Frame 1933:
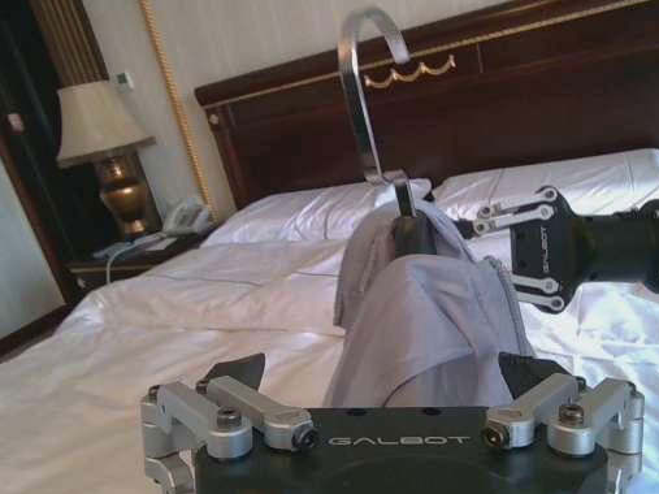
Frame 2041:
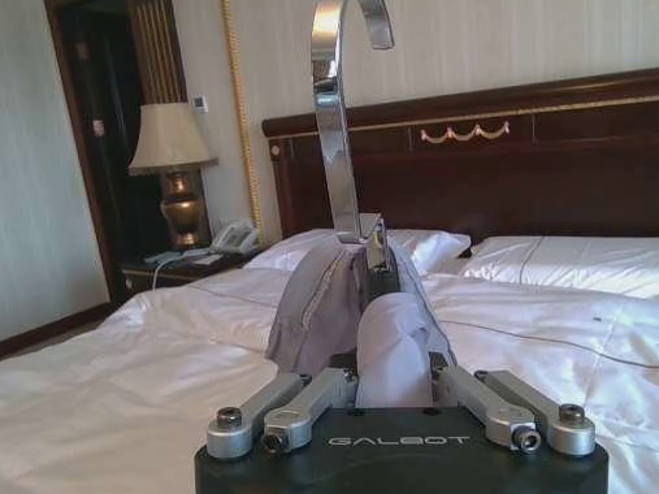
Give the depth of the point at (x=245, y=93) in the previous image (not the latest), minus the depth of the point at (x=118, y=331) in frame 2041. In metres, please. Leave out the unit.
0.53
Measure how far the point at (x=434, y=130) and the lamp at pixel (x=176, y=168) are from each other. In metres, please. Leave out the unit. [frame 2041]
1.29
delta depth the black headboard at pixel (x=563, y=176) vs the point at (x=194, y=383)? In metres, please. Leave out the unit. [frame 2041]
0.59
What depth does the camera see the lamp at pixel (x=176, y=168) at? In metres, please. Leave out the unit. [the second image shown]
2.54
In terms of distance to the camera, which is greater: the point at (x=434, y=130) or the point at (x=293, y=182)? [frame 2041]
point at (x=293, y=182)
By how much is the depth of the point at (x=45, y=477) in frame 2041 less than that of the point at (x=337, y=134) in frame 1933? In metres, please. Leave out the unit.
1.20
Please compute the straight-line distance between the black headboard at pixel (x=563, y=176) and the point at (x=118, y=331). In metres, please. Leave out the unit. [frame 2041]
1.58
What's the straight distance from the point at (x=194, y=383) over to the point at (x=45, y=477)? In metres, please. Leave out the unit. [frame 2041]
0.34
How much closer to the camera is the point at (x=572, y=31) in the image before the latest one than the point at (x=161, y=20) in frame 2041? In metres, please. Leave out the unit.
1.21
